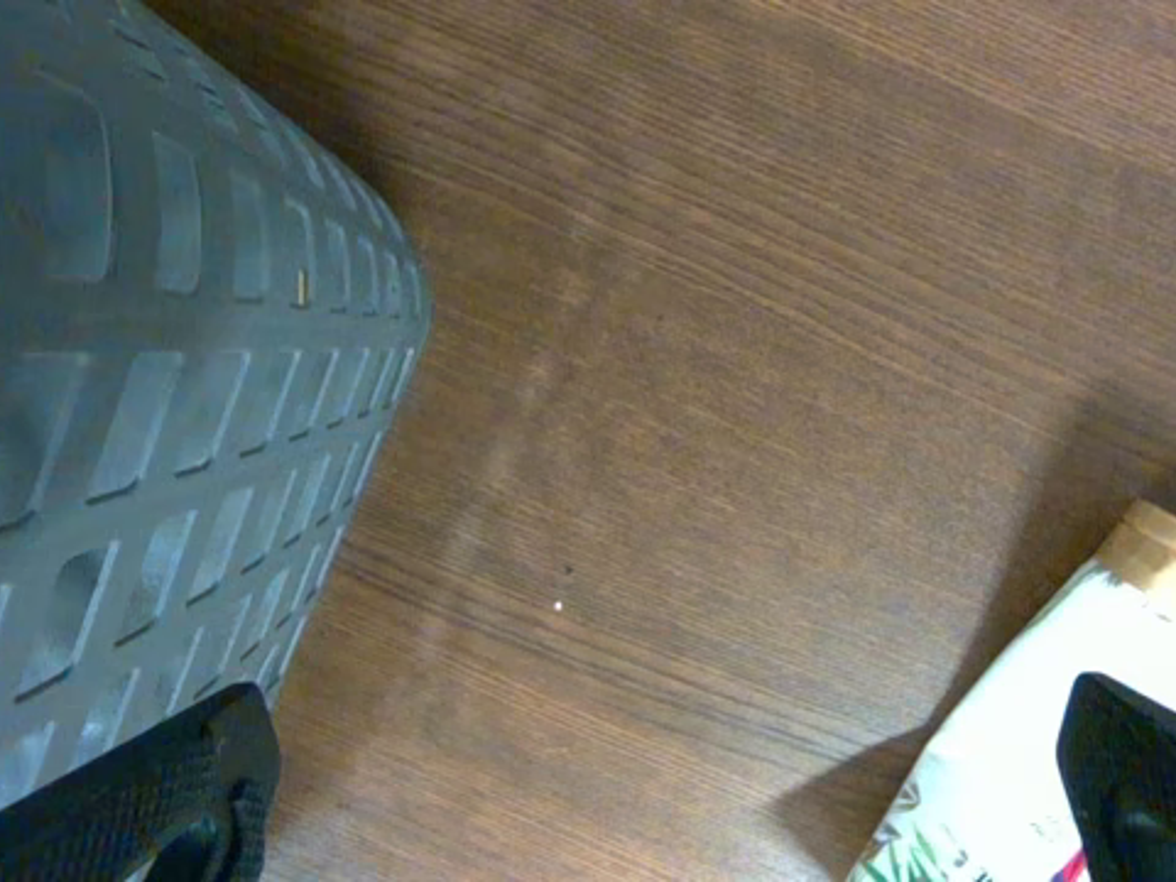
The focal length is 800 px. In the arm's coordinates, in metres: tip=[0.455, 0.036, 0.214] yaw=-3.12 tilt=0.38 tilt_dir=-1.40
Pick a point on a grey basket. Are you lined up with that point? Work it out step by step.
Grey basket: pixel (158, 297)
Spot straight below the gripper: (703, 484)
Offset right in the picture ≈ -0.082 m
Offset up in the picture ≈ 0.053 m
Picture right, in the arm's axes = (cos(yaw), sin(yaw)) = (cos(-3.12), sin(-3.12)) = (-1.000, -0.022)
Picture up, in the arm's axes = (-sin(yaw), cos(yaw)) = (0.022, -1.000)
Move = offset right × picture right + offset up × picture up = -0.082 × (-1.000, -0.022) + 0.053 × (0.022, -1.000) = (0.083, -0.051) m
Goal = tip + move = (0.455, 0.036) + (0.083, -0.051) = (0.538, -0.015) m
Distance to move = √(0.083² + (-0.051)²) = 0.097 m
Lined up (within 0.02 m)? 0.097 ≥ 0.02, so no
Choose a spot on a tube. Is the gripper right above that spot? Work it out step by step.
Tube: pixel (1138, 623)
Spot straight below the gripper: (703, 484)
Offset right in the picture ≈ 0.149 m
Offset up in the picture ≈ -0.039 m
Picture right, in the arm's axes = (cos(yaw), sin(yaw)) = (cos(-3.12), sin(-3.12)) = (-1.000, -0.022)
Picture up, in the arm's axes = (-sin(yaw), cos(yaw)) = (0.022, -1.000)
Move = offset right × picture right + offset up × picture up = 0.149 × (-1.000, -0.022) + (-0.039) × (0.022, -1.000) = (-0.150, 0.036) m
Goal = tip + move = (0.455, 0.036) + (-0.150, 0.036) = (0.305, 0.072) m
Distance to move = √((-0.150)² + 0.036²) = 0.154 m
Lined up (within 0.02 m)? 0.154 ≥ 0.02, so no
